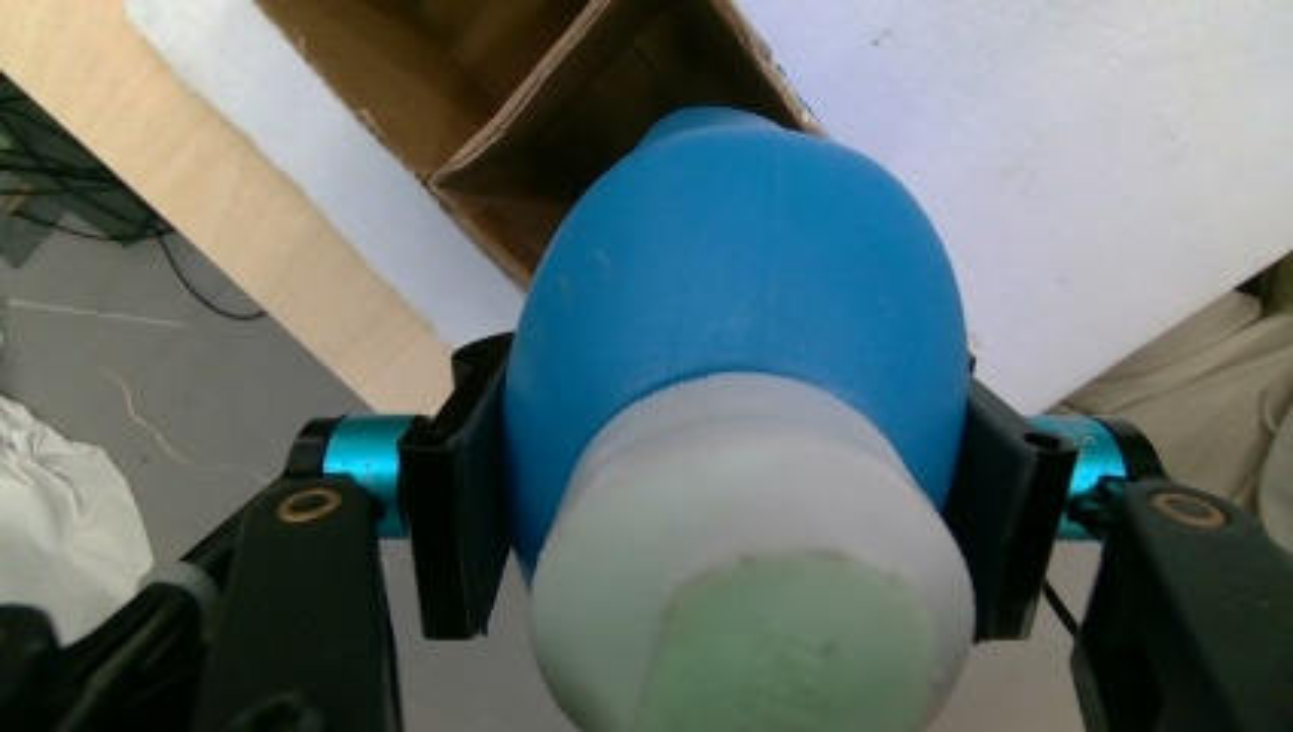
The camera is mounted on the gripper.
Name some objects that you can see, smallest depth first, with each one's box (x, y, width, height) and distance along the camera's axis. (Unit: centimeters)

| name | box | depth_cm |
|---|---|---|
| cardboard box | [259, 0, 561, 284] | 18.8 |
| black cable | [0, 156, 116, 30] | 118.1 |
| white plastic bag | [0, 396, 152, 248] | 150.3 |

